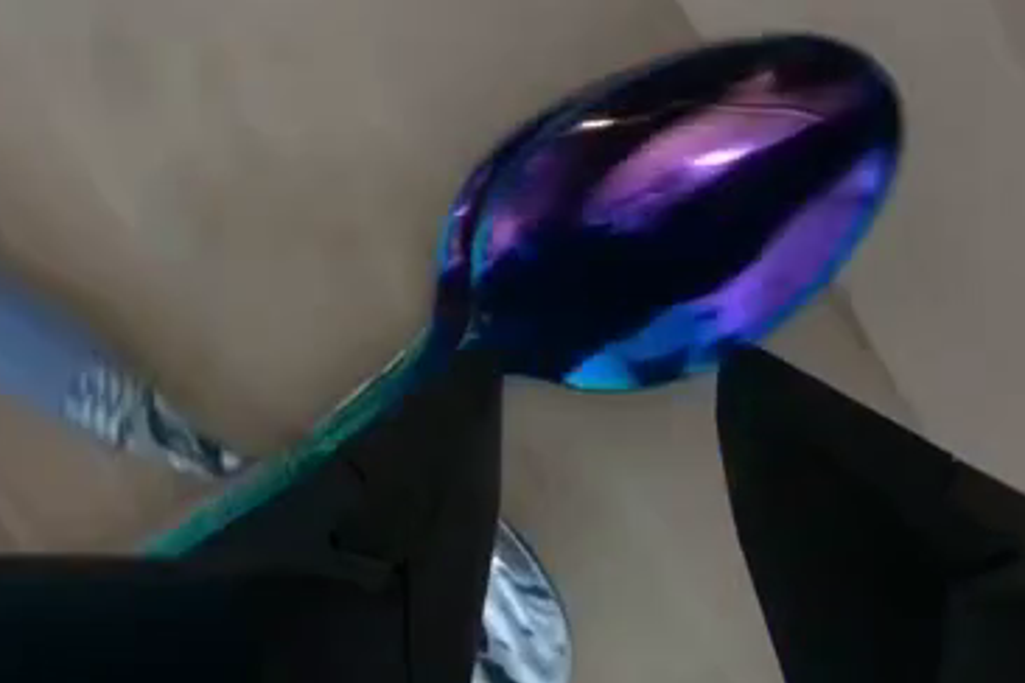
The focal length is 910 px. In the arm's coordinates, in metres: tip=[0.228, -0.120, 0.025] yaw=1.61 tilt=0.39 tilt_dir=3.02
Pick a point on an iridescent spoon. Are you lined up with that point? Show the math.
Iridescent spoon: pixel (679, 214)
Spot straight below the gripper: (605, 373)
Offset right in the picture ≈ 0.009 m
Offset up in the picture ≈ 0.023 m
Picture right, in the arm's axes = (cos(yaw), sin(yaw)) = (cos(1.61), sin(1.61)) = (-0.039, 0.999)
Picture up, in the arm's axes = (-sin(yaw), cos(yaw)) = (-0.999, -0.039)
Move = offset right × picture right + offset up × picture up = 0.009 × (-0.039, 0.999) + 0.023 × (-0.999, -0.039) = (-0.023, 0.008) m
New position = tip + move = (0.228, -0.120) + (-0.023, 0.008) = (0.205, -0.112) m
Distance to move = √((-0.023)² + 0.008²) = 0.024 m
Lined up (within 0.02 m)? 0.024 ≥ 0.02, so no
